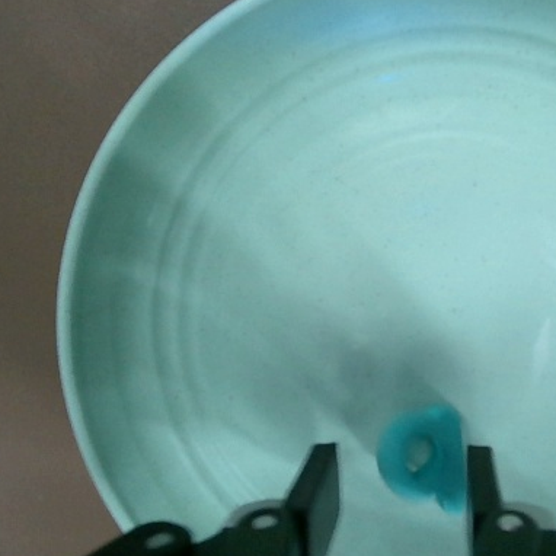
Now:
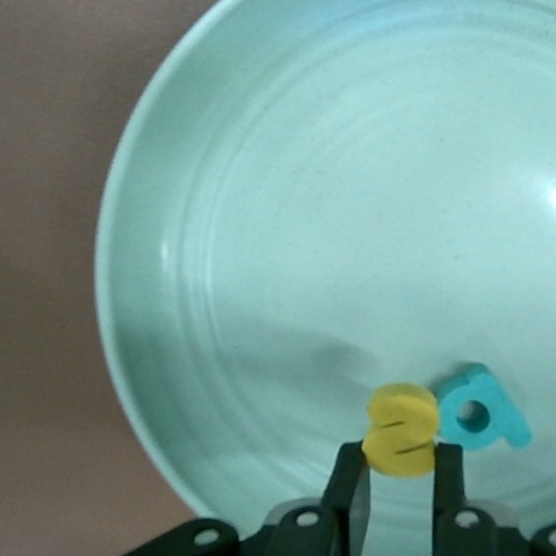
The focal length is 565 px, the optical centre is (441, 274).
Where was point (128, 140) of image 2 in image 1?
[148, 91]
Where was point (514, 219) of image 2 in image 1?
[528, 288]
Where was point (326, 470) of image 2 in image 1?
[253, 485]
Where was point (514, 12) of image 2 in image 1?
out of view
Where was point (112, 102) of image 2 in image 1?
[157, 48]
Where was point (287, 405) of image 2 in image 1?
[234, 405]
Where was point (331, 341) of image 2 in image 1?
[299, 354]
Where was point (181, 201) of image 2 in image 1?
[188, 167]
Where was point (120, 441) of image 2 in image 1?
[59, 386]
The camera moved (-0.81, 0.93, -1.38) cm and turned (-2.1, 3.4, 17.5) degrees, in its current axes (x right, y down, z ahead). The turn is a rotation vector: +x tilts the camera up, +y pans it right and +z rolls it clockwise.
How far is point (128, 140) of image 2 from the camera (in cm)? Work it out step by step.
In image 1: (148, 91)
Lens distortion: small
Corrected for the turn = (148, 91) rotated by (2.1, -3.4, -17.5) degrees = (54, 168)
Parallax in x = 54 - 128 = -74 px
Pixels from centre = 54 - 441 = -387 px
Depth = (focal length * move right - pixels from centre * move ahead) / parallax = (565 * (-0.81) - (-387) * (-1.38)) / (-74) = (-457.65 - 534.06) / (-74) = -991.71 / (-74) = 13.4 cm
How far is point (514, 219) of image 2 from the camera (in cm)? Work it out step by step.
In image 1: (528, 288)
Lens distortion: small
Corrected for the turn = (528, 288) rotated by (2.1, -3.4, -17.5) degrees = (492, 246)
Parallax in y = 246 - 219 = 27 px
Pixels from centre = 246 - 274 = -28 px
Depth = (focal length * move down - pixels from centre * move ahead) / parallax = (565 * 0.93 - (-28) * (-1.38)) / 27 = (525.45 - 38.64) / 27 = 486.81 / 27 = 18.0 cm
